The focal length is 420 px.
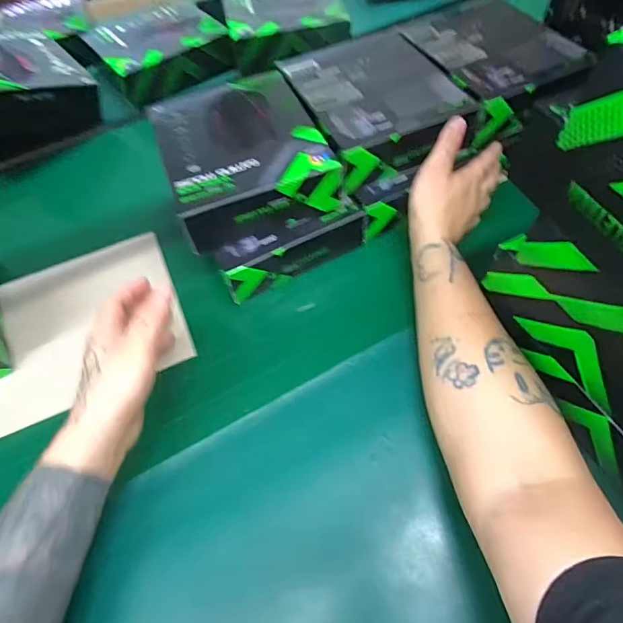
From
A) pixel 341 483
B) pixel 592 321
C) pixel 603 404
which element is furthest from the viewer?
pixel 341 483

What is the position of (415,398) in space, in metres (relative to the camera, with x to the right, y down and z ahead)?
(0.093, 0.078, 0.376)

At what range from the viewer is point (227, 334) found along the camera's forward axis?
1.490ft

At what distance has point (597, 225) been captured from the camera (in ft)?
0.762

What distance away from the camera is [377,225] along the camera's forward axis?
1.530 feet

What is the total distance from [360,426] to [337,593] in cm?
12.9

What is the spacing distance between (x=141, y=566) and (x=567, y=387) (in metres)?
0.352

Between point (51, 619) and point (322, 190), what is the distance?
38.0 centimetres

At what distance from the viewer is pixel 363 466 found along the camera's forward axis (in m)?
0.368

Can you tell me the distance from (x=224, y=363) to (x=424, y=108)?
33.7cm

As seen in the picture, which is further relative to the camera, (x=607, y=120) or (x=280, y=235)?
(x=280, y=235)

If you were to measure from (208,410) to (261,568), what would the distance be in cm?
15.8

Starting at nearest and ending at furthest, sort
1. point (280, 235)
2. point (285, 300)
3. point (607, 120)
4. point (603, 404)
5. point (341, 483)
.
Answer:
1. point (607, 120)
2. point (603, 404)
3. point (341, 483)
4. point (280, 235)
5. point (285, 300)

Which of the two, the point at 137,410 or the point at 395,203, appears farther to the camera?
the point at 395,203

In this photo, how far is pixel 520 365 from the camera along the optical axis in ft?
1.022

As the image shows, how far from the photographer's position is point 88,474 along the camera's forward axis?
28.1 cm

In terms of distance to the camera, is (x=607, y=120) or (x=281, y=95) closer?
(x=607, y=120)

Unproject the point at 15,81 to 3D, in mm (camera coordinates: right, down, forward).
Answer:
(-372, -288, 529)

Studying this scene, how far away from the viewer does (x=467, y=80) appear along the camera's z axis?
1.498 ft

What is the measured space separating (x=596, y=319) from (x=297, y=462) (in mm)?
253

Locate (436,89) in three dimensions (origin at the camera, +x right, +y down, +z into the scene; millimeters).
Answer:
(131, -234, 443)

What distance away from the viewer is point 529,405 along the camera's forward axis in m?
0.287

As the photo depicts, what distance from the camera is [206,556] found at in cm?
32.5
